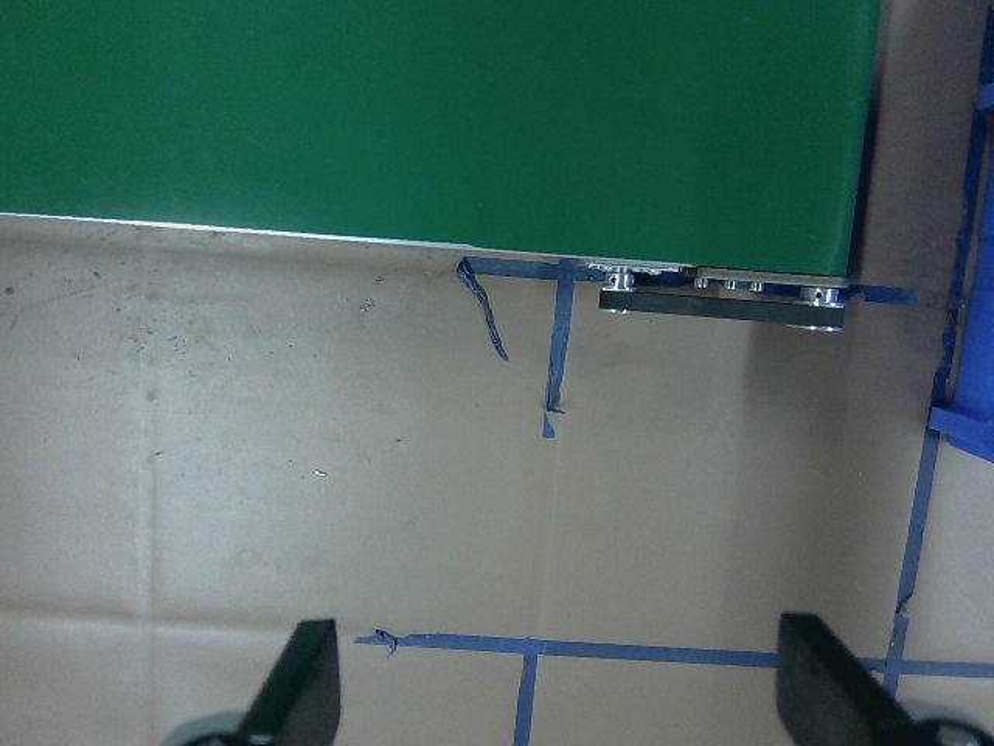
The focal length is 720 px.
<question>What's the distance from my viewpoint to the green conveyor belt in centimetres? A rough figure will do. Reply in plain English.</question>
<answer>In this image, the depth of the green conveyor belt is roughly 35 centimetres.</answer>
